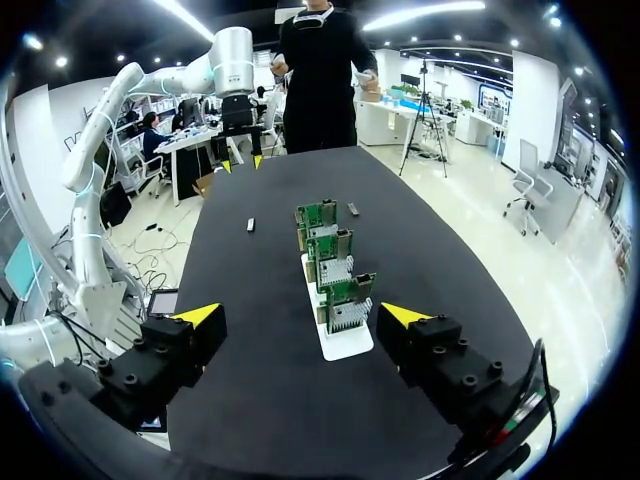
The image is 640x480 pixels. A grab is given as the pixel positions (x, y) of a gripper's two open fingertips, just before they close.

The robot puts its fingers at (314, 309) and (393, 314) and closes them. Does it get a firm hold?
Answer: No

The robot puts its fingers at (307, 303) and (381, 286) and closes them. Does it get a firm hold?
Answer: Yes

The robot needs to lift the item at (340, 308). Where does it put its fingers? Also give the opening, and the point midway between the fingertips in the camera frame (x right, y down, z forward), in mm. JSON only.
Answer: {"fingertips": [[307, 304], [382, 286]], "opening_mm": 89, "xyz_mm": [43, 71, 231]}

